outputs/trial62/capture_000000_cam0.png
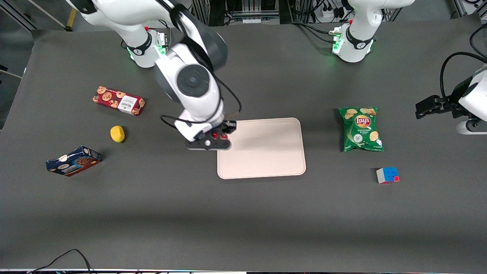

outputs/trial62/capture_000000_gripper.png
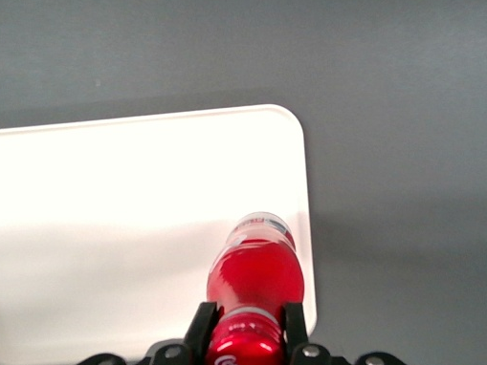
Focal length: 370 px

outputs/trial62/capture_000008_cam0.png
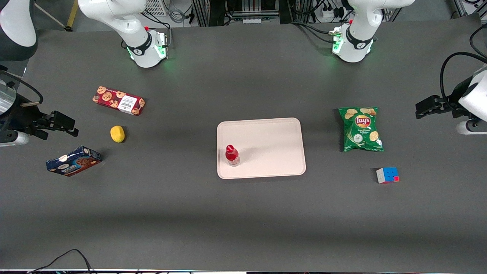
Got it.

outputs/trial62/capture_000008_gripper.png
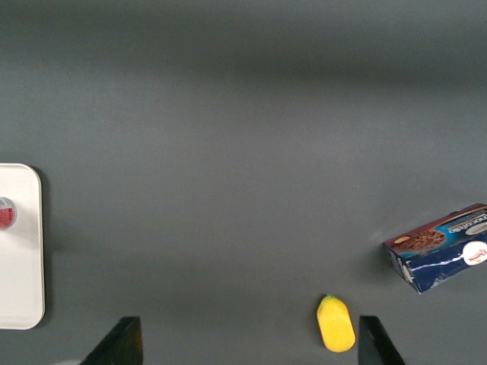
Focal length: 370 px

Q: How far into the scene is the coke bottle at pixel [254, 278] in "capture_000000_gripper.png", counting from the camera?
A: 16 cm
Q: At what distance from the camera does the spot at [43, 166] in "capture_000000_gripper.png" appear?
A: 41 cm
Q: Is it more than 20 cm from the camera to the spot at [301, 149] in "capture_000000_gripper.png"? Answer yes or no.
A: Yes
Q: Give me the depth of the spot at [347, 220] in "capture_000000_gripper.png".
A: 40 cm
